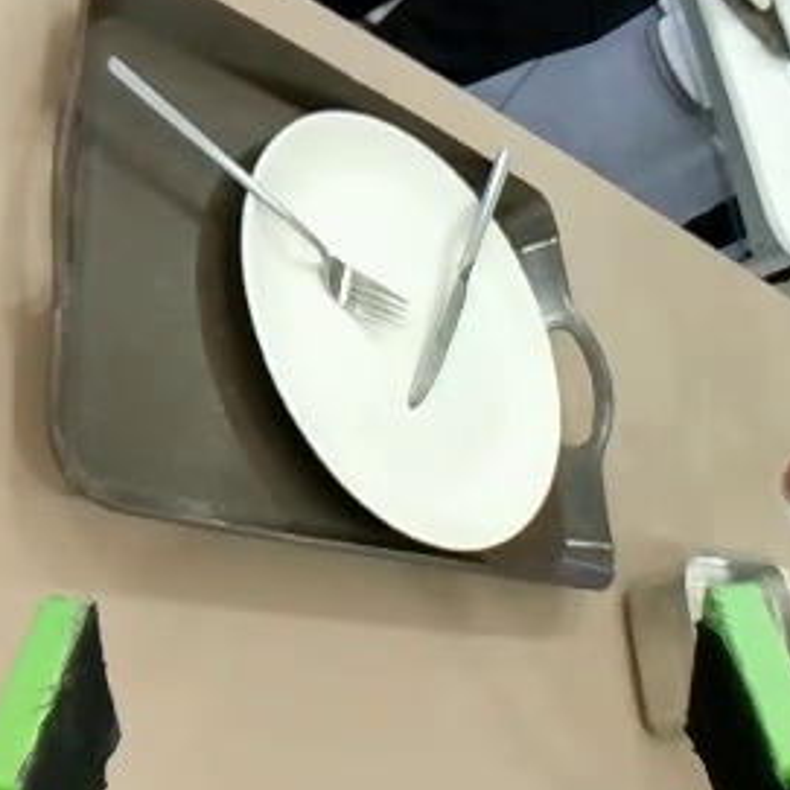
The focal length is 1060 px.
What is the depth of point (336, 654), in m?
0.478
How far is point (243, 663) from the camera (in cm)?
43.6
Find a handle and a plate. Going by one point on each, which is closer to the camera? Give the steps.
Handle: at (144, 91), depth ≈ 47.9 cm
Plate: at (456, 470), depth ≈ 56.6 cm
Comparison: 47.9 < 56.6
Answer: handle
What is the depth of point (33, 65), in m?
0.469
